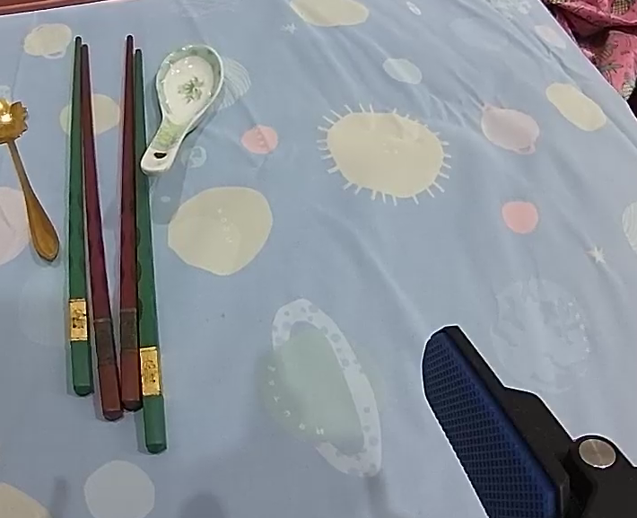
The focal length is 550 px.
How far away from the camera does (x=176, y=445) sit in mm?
183

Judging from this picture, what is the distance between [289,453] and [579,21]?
911 mm

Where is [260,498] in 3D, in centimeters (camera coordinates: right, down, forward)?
(-1.6, 8.1, 17.6)

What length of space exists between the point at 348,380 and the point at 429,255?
69 mm

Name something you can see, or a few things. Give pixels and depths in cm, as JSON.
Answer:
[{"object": "white ceramic spoon", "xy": [185, 106], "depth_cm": 28.1}, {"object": "gold flower spoon", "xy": [23, 173], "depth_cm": 24.6}]

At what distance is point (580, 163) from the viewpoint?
28.8 cm

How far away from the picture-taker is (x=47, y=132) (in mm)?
265

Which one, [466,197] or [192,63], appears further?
[192,63]

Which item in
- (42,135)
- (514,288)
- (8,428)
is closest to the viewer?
(8,428)

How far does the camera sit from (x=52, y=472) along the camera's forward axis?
0.554 feet

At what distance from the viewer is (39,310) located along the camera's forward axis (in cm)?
20.5

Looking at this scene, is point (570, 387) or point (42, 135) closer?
point (570, 387)

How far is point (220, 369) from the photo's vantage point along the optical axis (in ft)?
0.665

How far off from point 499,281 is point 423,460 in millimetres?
88

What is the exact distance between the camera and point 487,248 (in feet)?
0.815

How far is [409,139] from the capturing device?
0.930 feet

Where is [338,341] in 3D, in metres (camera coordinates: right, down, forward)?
(0.008, 0.032, 0.215)

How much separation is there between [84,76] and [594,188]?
0.969ft
